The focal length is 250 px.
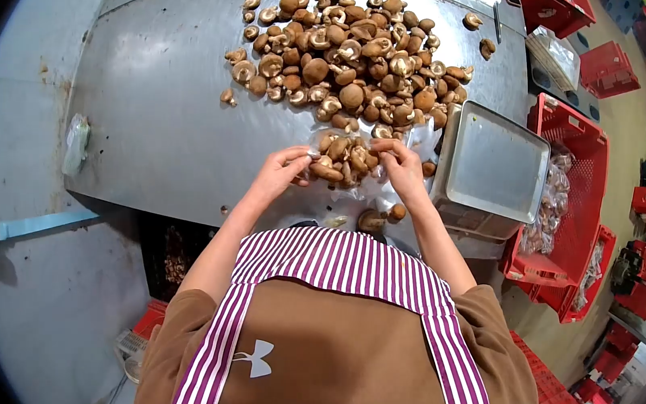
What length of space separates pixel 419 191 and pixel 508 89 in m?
0.54

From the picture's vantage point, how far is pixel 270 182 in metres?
0.41

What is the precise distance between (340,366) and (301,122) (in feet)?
1.76

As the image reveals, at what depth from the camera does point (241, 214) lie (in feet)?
1.30

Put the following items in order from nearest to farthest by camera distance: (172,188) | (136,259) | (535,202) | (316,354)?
1. (316,354)
2. (535,202)
3. (172,188)
4. (136,259)

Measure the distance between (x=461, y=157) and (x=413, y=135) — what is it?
0.407 ft

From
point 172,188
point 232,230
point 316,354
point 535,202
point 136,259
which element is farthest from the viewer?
point 136,259

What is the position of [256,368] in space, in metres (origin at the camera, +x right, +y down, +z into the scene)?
(-0.058, 0.139, 0.168)

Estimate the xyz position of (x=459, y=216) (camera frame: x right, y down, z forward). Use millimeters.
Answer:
(347, 36, 565)

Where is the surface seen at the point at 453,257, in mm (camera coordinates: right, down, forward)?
(227, 98, 380)

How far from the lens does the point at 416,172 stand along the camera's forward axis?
40.8cm

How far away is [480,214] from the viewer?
539mm

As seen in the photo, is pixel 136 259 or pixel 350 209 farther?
pixel 136 259

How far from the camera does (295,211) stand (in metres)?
0.62

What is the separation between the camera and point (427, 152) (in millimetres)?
526

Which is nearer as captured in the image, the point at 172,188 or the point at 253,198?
the point at 253,198

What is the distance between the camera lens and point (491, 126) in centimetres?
47.0

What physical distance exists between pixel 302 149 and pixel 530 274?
806 mm

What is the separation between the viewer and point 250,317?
215 millimetres

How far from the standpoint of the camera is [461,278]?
1.197ft

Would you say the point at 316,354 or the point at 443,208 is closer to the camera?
the point at 316,354

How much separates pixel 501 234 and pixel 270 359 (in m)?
0.70

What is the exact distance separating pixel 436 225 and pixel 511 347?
25.8cm
